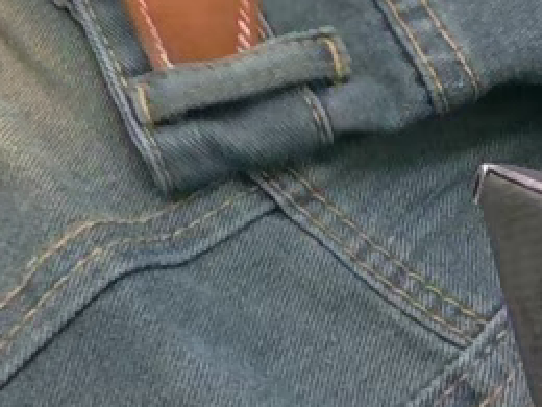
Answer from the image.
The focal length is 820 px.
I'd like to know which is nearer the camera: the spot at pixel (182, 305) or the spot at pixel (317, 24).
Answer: spot at pixel (182, 305)
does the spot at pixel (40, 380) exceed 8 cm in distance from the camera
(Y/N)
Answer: Y
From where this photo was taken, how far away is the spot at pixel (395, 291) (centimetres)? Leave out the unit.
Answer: 18.8
